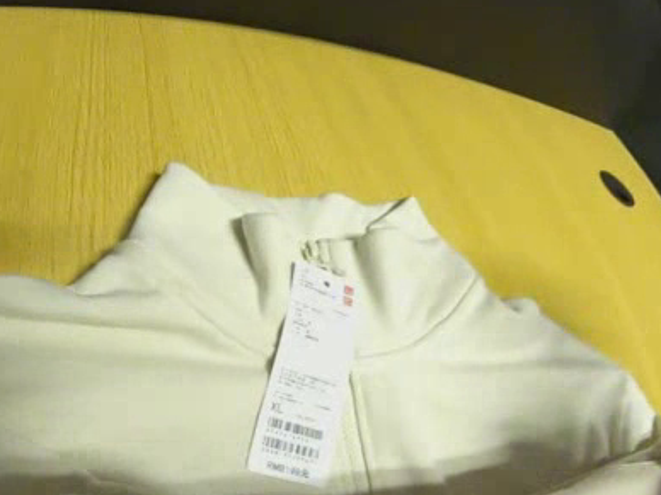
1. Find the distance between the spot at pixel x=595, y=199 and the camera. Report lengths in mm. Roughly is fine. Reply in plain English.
It's roughly 559 mm from the lens.
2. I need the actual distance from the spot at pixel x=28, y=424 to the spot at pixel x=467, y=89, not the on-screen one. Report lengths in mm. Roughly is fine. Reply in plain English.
Approximately 557 mm.
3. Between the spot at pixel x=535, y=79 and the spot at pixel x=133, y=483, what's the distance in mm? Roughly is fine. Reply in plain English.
Estimated: 620 mm.
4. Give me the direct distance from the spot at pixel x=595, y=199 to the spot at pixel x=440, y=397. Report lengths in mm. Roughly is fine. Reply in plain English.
approx 397 mm
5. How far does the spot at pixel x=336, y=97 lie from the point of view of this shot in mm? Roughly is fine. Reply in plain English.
The spot at pixel x=336, y=97 sits about 440 mm away.
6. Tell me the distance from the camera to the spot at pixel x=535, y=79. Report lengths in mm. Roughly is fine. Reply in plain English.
Roughly 592 mm.
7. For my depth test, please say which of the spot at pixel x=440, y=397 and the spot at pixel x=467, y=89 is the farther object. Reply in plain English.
Farther: the spot at pixel x=467, y=89
